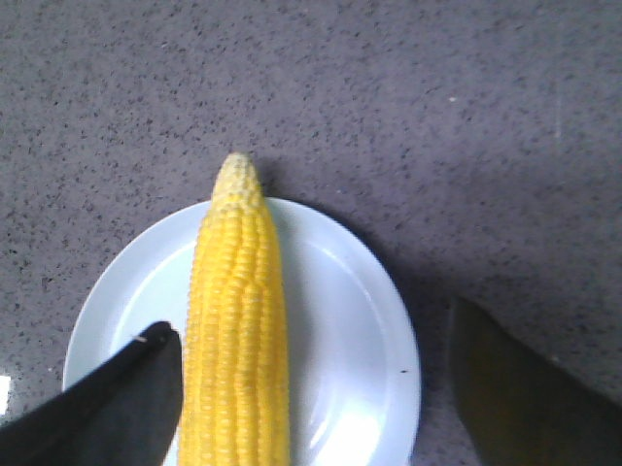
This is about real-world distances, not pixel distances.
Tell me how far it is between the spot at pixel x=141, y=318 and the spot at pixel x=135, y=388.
Approximately 19.0 cm.
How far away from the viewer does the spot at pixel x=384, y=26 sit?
Approximately 28.2 cm.
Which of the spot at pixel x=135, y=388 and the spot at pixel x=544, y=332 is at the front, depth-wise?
The spot at pixel x=135, y=388.
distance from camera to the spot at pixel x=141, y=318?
Approximately 26.9 cm.
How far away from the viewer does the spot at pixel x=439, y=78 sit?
Approximately 26.8 cm.
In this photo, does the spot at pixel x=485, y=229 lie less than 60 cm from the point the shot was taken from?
Yep.
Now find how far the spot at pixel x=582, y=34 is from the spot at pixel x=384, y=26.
Approximately 10.6 cm.
